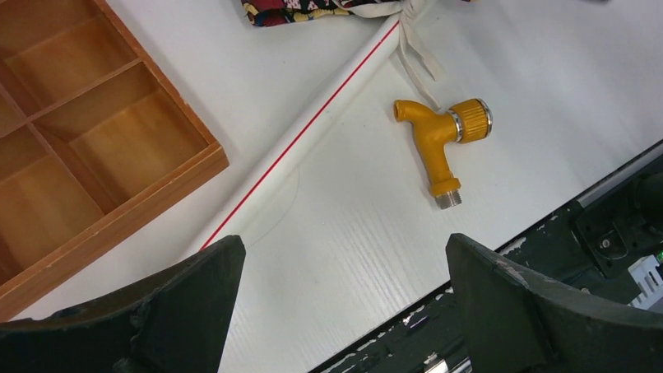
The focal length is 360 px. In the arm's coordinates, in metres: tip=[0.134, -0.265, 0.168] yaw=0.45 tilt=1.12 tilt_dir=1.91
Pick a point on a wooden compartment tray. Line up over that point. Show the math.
Wooden compartment tray: at (135, 140)
Spot straight below the gripper: (306, 262)
Error right in the image ≈ -0.140 m
Error up in the image ≈ 0.096 m
Image right, in the arm's axes = (cos(yaw), sin(yaw)) = (cos(0.45), sin(0.45)) = (0.900, 0.435)
Image up, in the arm's axes = (-sin(yaw), cos(yaw)) = (-0.435, 0.900)
Move = error right × image right + error up × image up = -0.140 × (0.900, 0.435) + 0.096 × (-0.435, 0.900) = (-0.168, 0.026) m
Goal = tip + move = (0.134, -0.265) + (-0.168, 0.026) = (-0.034, -0.239) m
Distance to move = √((-0.168)² + 0.026²) = 0.170 m
Lined up before moving (within 0.02 m)? 0.170 ≥ 0.02, so no
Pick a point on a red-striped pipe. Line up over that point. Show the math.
Red-striped pipe: at (308, 132)
Spot straight below the gripper: (306, 262)
Error right in the image ≈ -0.003 m
Error up in the image ≈ 0.104 m
Image right, in the arm's axes = (cos(yaw), sin(yaw)) = (cos(0.45), sin(0.45)) = (0.900, 0.435)
Image up, in the arm's axes = (-sin(yaw), cos(yaw)) = (-0.435, 0.900)
Move = error right × image right + error up × image up = -0.003 × (0.900, 0.435) + 0.104 × (-0.435, 0.900) = (-0.048, 0.092) m
Goal = tip + move = (0.134, -0.265) + (-0.048, 0.092) = (0.086, -0.173) m
Distance to move = √((-0.048)² + 0.092²) = 0.104 m
Lined up before moving (within 0.02 m)? 0.104 ≥ 0.02, so no
